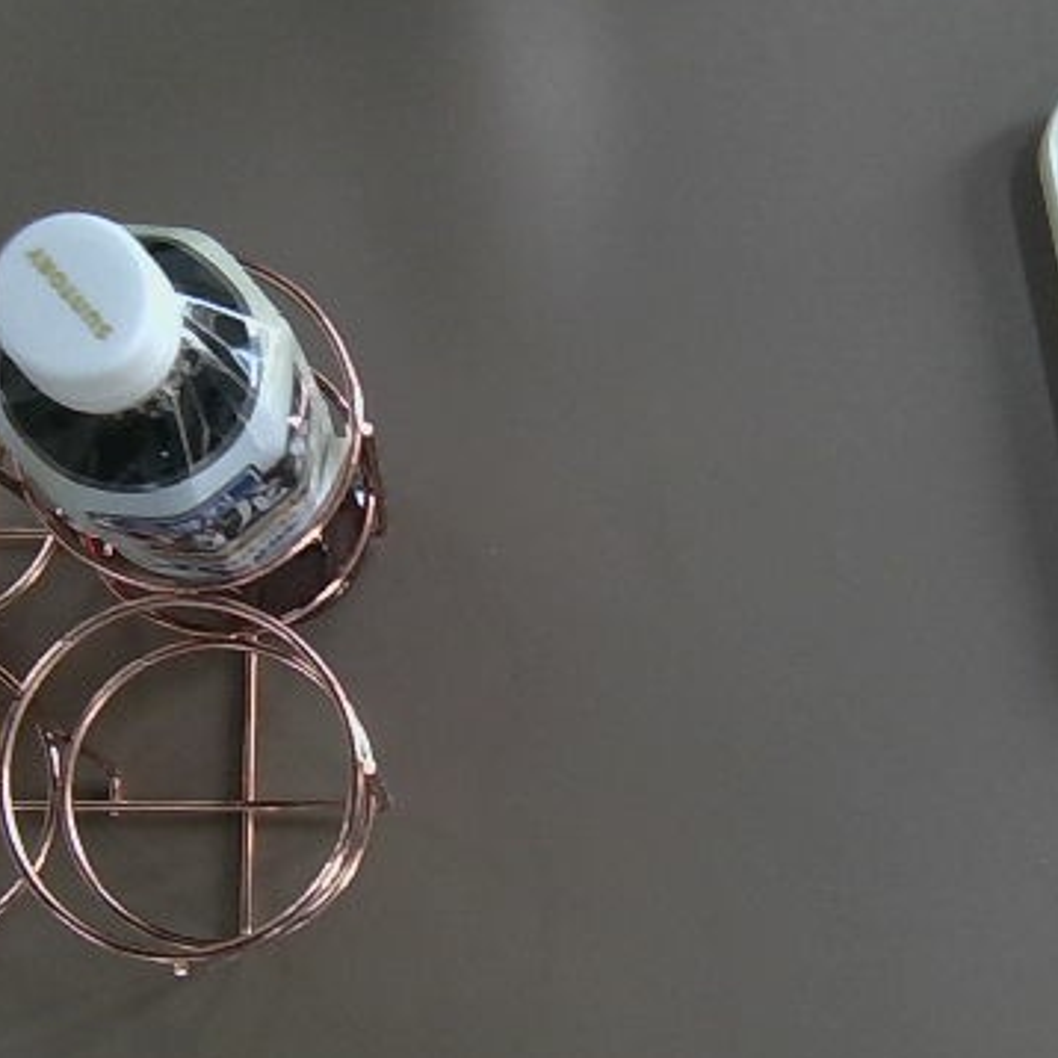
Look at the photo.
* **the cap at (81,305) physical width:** 3.4 centimeters
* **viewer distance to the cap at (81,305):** 23.4 centimeters
